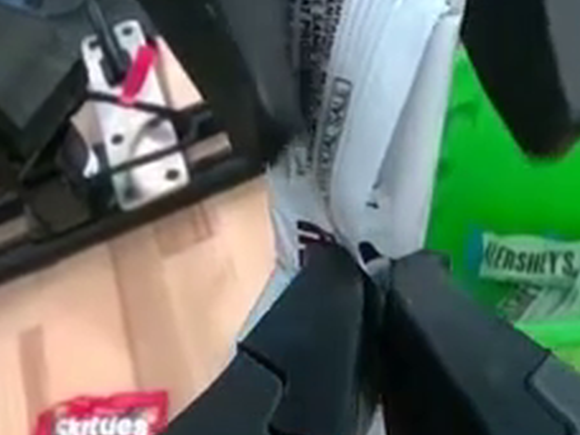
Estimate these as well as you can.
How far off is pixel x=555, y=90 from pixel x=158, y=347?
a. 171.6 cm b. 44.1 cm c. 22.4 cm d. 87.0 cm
b.
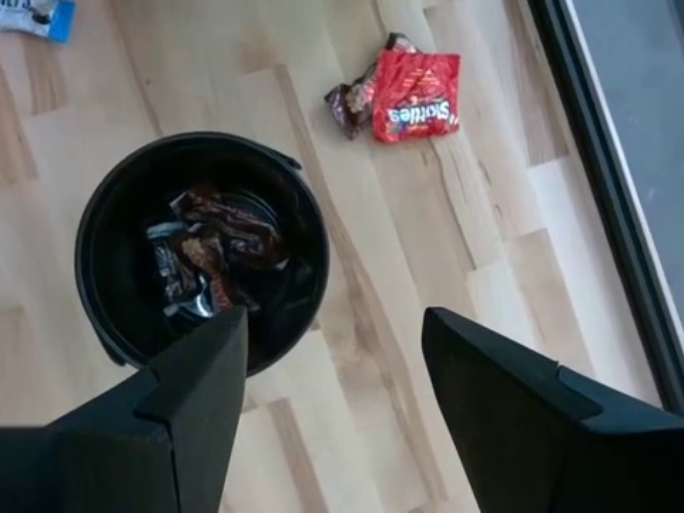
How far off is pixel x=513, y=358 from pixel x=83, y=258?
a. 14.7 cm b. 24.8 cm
b.
